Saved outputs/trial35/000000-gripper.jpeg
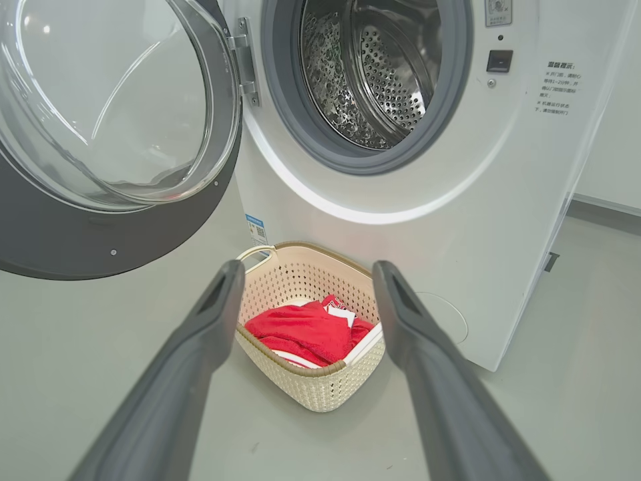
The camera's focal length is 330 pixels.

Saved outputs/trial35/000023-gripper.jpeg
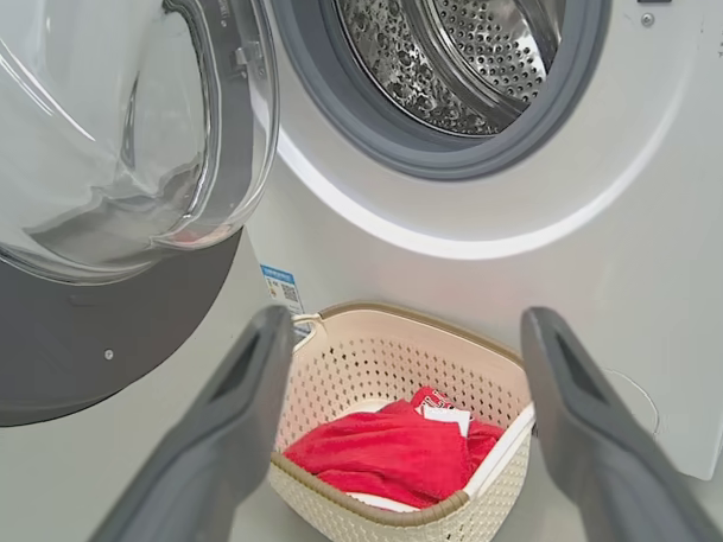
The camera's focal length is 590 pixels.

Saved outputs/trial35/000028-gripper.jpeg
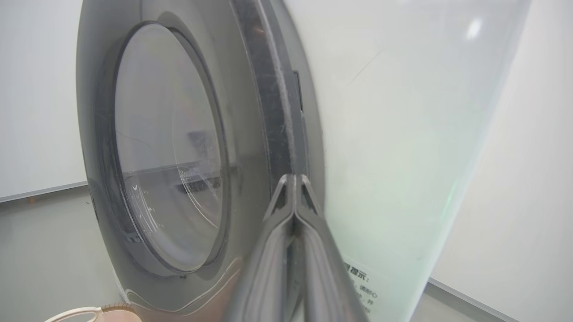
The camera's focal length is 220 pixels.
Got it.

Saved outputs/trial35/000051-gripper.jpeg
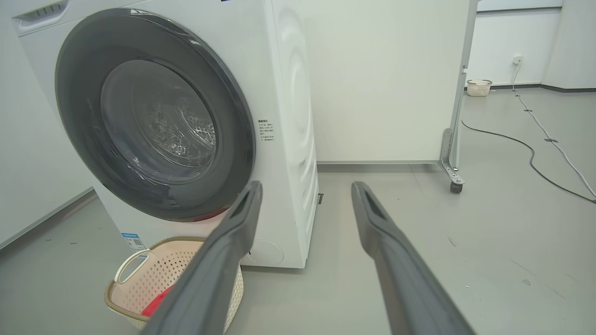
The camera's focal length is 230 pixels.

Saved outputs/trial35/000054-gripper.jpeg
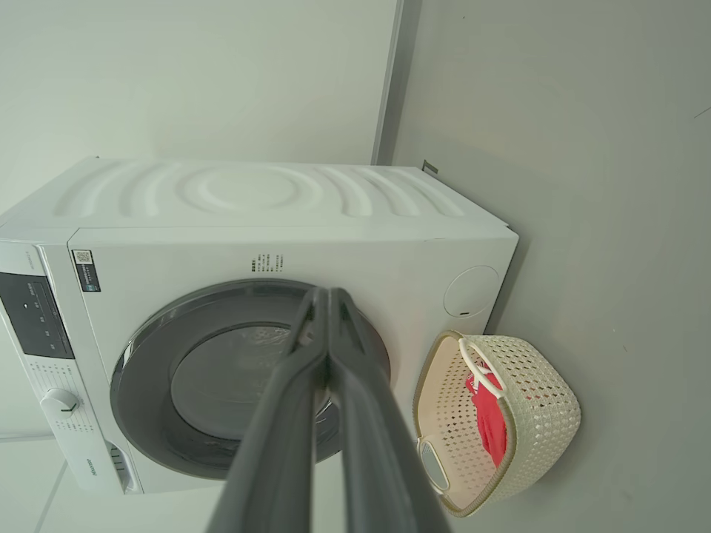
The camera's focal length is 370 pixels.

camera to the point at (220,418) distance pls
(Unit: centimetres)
63.7
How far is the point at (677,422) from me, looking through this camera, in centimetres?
40.8
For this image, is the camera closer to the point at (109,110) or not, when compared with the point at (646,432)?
nope
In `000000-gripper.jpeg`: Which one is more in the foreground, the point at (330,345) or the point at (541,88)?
point at (541,88)
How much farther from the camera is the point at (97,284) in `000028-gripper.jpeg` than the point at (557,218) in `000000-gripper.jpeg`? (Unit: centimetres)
18.5
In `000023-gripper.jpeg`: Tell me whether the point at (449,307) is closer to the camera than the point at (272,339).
nope
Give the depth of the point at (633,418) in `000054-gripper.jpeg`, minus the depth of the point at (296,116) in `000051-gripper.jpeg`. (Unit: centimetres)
-12.6
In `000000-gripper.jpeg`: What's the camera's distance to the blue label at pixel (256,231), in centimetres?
77.4
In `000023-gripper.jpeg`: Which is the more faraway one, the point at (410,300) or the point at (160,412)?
point at (160,412)
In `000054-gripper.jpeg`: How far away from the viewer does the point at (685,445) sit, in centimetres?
39.6
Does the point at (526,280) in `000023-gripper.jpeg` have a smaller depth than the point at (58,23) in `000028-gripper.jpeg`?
yep
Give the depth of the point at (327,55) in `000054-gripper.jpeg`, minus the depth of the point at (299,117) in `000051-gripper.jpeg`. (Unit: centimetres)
34.1
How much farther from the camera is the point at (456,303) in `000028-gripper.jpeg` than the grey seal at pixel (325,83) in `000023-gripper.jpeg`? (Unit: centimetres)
9.4
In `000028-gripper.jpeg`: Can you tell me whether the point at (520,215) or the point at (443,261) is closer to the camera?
point at (520,215)
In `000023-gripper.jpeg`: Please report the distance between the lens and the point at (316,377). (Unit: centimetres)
68.4
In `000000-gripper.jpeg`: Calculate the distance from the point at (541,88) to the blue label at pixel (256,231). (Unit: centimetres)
58.4
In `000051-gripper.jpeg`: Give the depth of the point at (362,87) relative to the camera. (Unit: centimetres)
93.0
